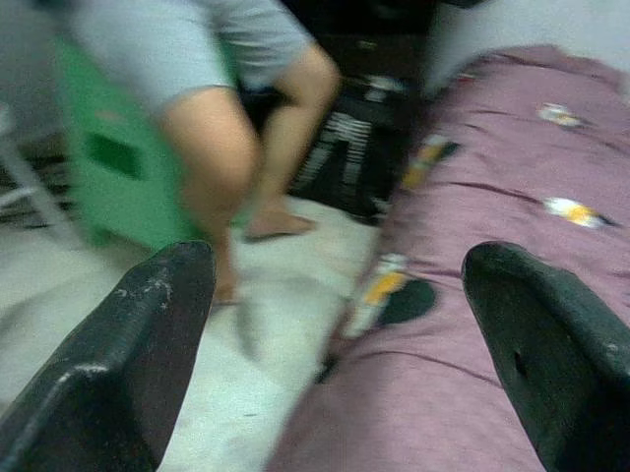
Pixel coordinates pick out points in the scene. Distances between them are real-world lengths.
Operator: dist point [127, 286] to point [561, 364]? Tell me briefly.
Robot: Estimated: 7.4 cm.
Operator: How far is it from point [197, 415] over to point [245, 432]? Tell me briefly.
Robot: About 10.1 cm, straight-line.
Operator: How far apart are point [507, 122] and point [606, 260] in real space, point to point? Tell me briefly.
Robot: That's roughly 49.3 cm.
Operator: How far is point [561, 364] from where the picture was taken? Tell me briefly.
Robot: Close to 6.5 cm.
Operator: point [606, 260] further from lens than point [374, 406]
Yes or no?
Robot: Yes.
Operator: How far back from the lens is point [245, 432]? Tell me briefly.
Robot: Around 77.8 cm.
